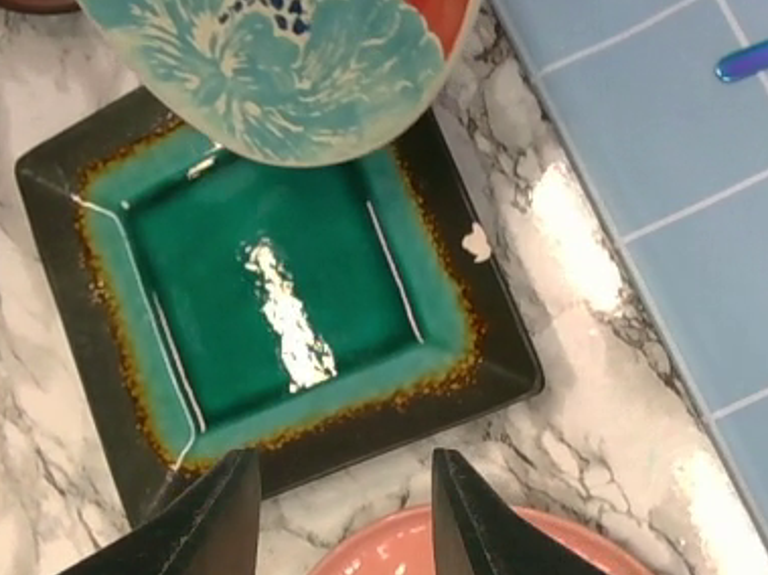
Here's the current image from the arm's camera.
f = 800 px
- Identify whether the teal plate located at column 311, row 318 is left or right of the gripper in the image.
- The side of the gripper that the teal plate located at column 311, row 318 is on is the left.
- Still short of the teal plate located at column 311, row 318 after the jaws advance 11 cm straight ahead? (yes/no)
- Yes
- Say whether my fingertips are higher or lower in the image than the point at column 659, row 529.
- In the image, the fingertips appear higher than the point at column 659, row 529.
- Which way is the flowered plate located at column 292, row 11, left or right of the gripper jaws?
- From the hand's current position, the flowered plate located at column 292, row 11 is to the left.
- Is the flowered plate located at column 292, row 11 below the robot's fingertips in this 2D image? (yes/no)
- No.
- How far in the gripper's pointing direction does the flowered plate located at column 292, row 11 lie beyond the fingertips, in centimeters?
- Measured along the approach axis, the fingertips are short of the flowered plate located at column 292, row 11 by 19.9 cm.
